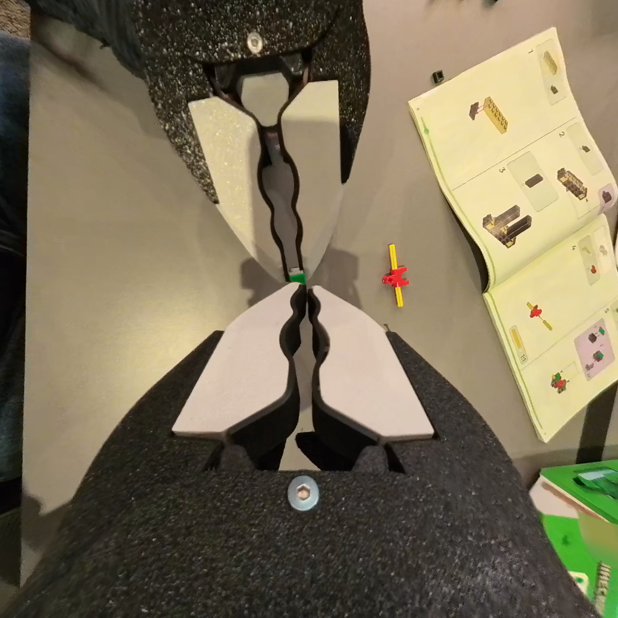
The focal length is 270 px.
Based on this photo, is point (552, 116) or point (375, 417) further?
point (552, 116)

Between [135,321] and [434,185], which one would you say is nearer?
[135,321]

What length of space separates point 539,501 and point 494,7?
493mm

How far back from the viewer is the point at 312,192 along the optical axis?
0.132 metres

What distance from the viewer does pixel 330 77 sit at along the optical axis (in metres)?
0.112

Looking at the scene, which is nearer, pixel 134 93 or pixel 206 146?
pixel 206 146

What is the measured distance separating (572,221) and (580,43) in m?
0.175

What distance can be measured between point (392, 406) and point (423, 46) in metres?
0.302

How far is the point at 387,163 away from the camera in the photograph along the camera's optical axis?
231mm

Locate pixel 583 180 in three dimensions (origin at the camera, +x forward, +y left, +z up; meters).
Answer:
(0.269, -0.274, 0.128)

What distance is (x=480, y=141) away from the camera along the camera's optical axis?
250mm

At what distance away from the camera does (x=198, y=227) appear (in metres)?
0.200

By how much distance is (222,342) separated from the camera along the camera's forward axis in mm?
90

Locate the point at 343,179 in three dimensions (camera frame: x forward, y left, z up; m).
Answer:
(0.131, -0.017, 0.063)

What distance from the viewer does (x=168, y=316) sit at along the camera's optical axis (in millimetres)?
202

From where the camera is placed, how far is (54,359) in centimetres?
18.6

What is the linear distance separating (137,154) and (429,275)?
0.254 meters

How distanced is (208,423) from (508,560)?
0.200 ft

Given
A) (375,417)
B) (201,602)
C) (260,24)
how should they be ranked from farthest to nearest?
(260,24) → (375,417) → (201,602)

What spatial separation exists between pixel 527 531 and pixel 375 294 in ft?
0.666

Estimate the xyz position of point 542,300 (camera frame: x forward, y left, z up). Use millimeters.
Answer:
(291, -251, 9)

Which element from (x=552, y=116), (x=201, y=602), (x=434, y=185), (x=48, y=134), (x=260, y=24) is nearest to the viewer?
(x=201, y=602)

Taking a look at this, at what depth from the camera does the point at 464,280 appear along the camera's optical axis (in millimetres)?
266
